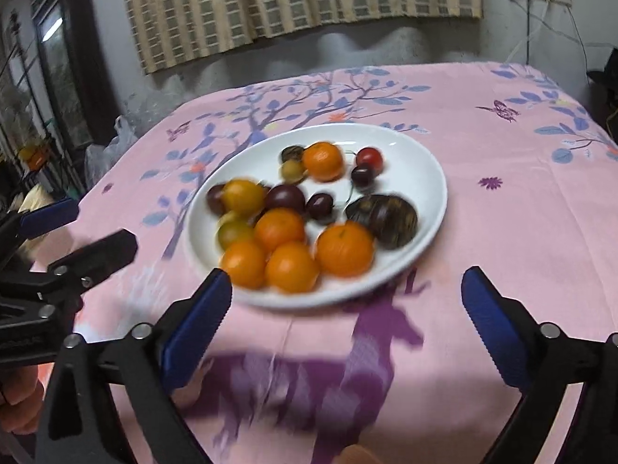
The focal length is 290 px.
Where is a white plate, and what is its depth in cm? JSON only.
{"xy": [414, 175], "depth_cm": 28.7}
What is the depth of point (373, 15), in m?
0.839
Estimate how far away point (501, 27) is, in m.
0.831
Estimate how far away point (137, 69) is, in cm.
110.0
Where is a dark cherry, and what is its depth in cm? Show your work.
Pixel: (320, 205)
Edge pixels: (320, 192), (320, 222)
Span in the image = 222 - 192 = 30 px
Actual span ~ 2.7 cm
Distance from the camera = focal length * actual span / span in the image = 290 * 2.7 / 30 = 26.1 cm
